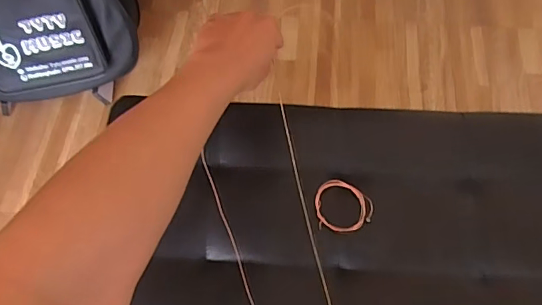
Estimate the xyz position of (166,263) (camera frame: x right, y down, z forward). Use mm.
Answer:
(-108, 114, 488)

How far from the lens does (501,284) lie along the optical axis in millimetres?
491

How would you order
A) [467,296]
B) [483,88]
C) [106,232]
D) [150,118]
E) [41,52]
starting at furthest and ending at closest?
[483,88] → [41,52] → [467,296] → [150,118] → [106,232]

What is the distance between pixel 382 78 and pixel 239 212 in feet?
2.792

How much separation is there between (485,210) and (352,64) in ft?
2.702

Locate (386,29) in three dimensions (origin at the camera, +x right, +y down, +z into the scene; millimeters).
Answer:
(334, -355, 1369)

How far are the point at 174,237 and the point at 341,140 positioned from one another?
0.221m

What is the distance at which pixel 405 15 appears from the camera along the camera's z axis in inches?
55.00

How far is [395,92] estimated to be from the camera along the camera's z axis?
123.6cm

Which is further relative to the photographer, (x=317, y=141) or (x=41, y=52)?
(x=41, y=52)

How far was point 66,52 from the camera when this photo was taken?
1.070 metres

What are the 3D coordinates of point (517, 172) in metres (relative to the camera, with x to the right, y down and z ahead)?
(0.285, 0.023, 0.548)

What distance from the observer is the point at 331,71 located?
1.269 meters

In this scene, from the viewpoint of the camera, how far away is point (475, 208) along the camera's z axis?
20.70 inches

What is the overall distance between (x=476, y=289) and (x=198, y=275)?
28.8 centimetres

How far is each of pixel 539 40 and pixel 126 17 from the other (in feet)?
3.682

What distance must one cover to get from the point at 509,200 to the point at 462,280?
110 millimetres

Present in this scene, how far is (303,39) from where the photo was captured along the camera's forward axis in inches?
52.01

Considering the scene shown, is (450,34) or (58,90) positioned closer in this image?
(58,90)

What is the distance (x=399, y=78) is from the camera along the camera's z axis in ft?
4.165

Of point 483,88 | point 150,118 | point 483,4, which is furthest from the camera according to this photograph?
point 483,4

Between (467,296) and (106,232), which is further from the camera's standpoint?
(467,296)

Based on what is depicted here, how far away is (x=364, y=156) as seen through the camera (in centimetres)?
54.7
